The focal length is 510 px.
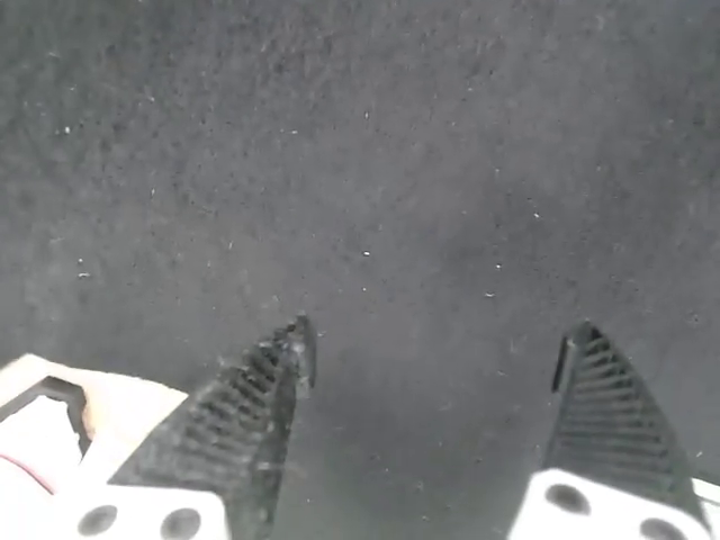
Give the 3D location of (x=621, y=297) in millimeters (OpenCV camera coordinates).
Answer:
(103, 13, 196)

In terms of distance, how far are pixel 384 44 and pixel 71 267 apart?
0.427 feet

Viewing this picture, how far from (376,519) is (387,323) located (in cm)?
10.3

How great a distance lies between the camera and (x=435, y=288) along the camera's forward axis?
0.191 metres

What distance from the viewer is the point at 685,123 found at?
17.1 cm

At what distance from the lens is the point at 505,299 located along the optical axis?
193mm

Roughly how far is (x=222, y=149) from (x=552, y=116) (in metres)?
0.109

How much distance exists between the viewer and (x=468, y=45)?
0.521ft

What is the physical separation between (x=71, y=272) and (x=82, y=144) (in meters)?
0.046

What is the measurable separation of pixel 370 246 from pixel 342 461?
9.9 centimetres

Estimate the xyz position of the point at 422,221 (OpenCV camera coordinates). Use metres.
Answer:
(0.024, -0.015, 0.181)

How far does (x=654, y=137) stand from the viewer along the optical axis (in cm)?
17.3

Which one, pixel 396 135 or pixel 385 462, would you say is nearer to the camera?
pixel 396 135

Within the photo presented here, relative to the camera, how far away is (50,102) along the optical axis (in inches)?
6.25

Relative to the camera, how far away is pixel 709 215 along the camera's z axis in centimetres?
18.4

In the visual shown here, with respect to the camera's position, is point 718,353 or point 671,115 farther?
point 718,353

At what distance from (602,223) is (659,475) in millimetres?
122

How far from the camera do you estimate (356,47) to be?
15.7cm

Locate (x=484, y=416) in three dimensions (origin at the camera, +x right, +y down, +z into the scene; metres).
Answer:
(0.055, 0.065, 0.216)

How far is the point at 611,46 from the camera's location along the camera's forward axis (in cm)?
16.1
